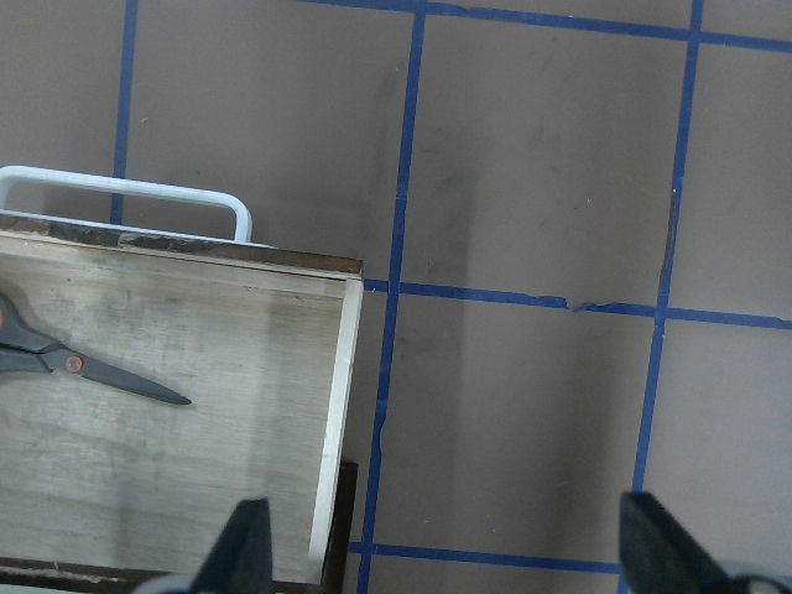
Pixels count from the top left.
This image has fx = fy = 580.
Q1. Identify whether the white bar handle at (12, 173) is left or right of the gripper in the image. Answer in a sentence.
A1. It's left for the white bar handle at (12, 173).

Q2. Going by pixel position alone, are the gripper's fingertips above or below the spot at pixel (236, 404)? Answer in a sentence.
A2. The gripper's fingertips appear below the spot at pixel (236, 404) in the picture.

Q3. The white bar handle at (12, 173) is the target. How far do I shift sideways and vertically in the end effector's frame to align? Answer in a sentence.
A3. Go 10.0 inches to the left and 4.5 inches up.

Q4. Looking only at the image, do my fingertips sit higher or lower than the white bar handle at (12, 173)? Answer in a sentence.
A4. The fingertips are lower in the image.

